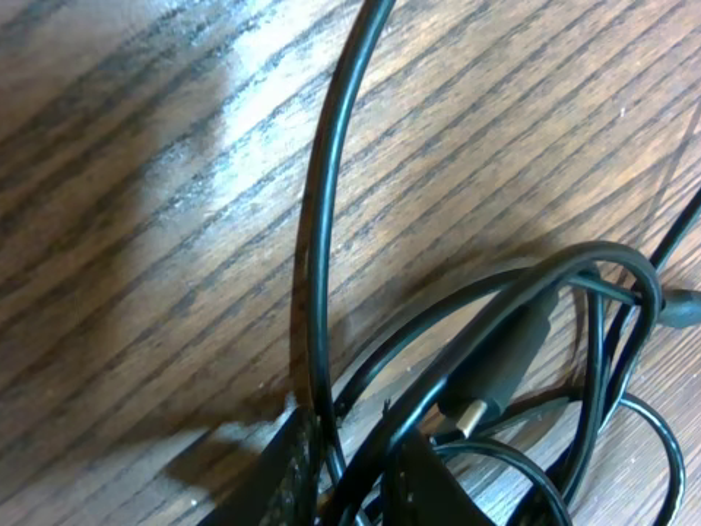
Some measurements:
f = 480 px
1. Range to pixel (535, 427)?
I'd say 14.9 cm.
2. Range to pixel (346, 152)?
I'd say 8.8 cm.
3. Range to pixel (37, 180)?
I'd say 6.8 cm.
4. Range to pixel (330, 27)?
I'd say 7.9 cm.
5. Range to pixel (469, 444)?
I'd say 12.4 cm.
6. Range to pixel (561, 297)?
I'd say 13.2 cm.
